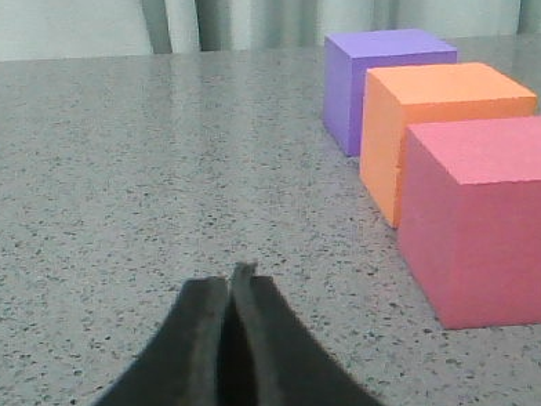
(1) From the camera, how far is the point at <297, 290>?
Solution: 27.3 cm
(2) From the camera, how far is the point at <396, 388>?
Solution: 22.5 cm
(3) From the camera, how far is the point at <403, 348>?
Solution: 24.2 cm
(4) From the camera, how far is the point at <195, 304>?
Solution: 10.5 cm
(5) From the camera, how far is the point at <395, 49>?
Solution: 38.7 cm
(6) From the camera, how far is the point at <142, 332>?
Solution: 25.0 cm
